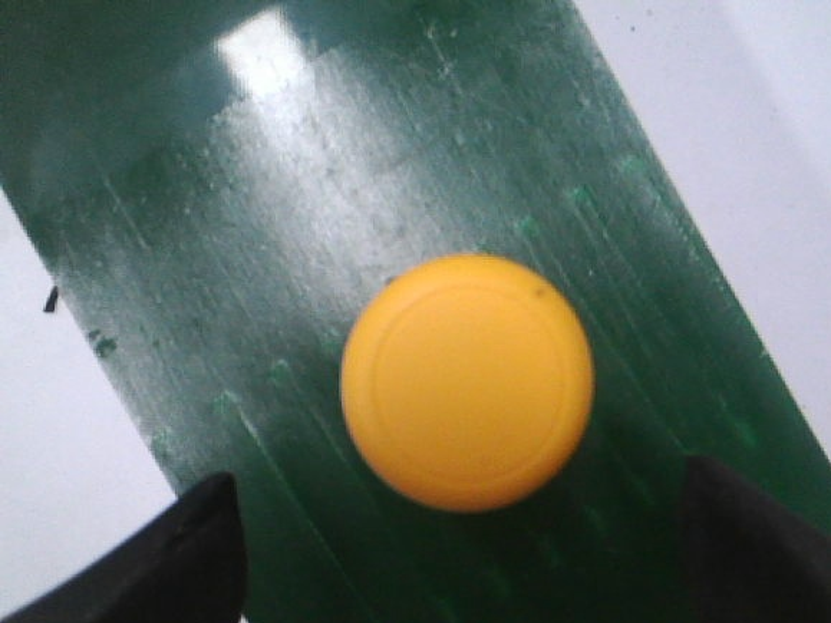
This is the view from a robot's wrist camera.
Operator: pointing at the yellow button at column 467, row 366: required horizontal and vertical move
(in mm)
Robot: left by 1 mm and up by 27 mm
